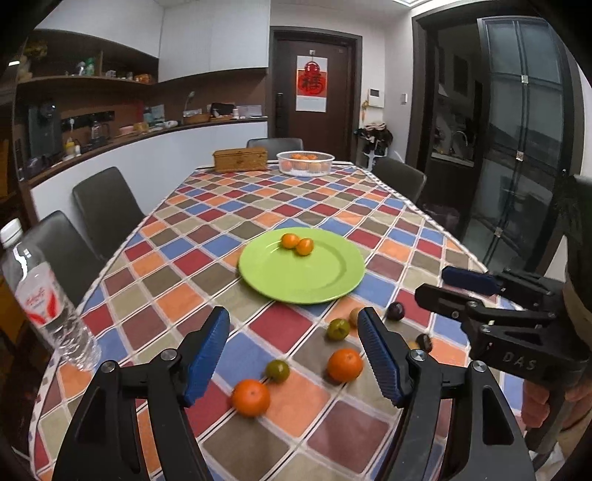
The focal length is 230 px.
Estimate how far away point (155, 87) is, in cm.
144.8
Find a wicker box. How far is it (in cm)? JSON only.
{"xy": [241, 159], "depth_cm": 96.2}
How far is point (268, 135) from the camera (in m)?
1.851
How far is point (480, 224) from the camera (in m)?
1.122
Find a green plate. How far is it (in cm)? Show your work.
Position in the image: (318, 281)
Endpoints: (237, 266), (365, 266)
Apparent size = 365 − 237 = 128 px
Physical size ≈ 21.8 cm
Depth = focal length × physical size ÷ apparent size = 230 × 21.8 ÷ 128 = 39.2 cm
